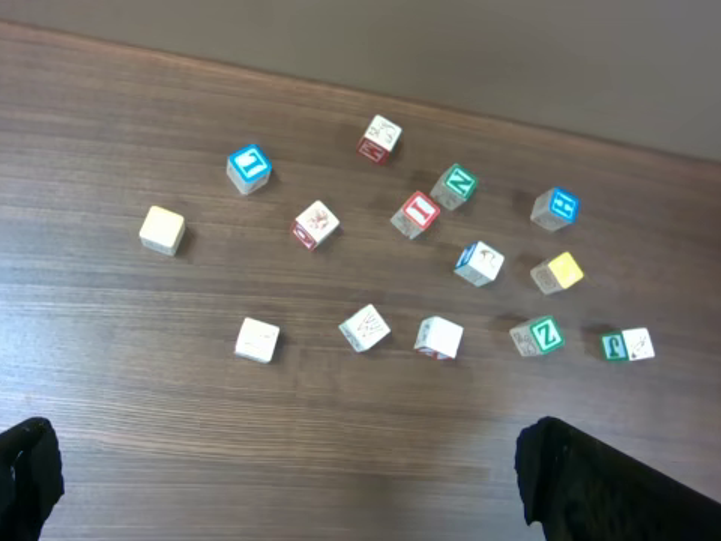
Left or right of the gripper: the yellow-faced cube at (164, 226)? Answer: left
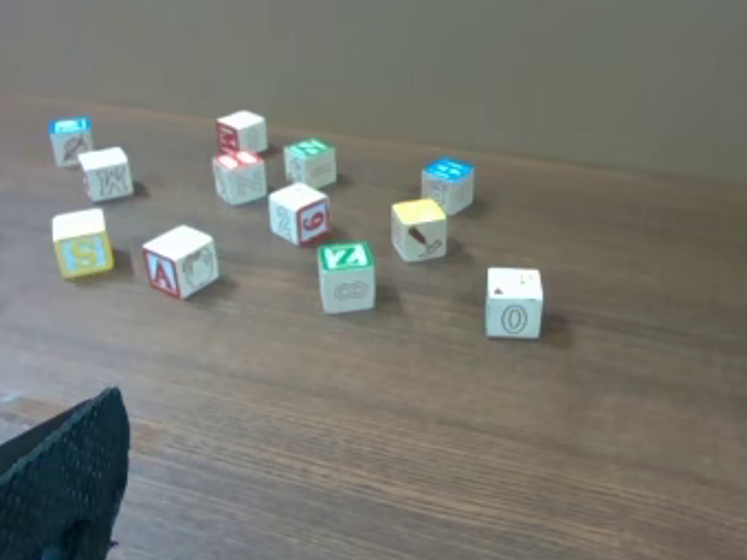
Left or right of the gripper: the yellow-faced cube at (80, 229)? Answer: left
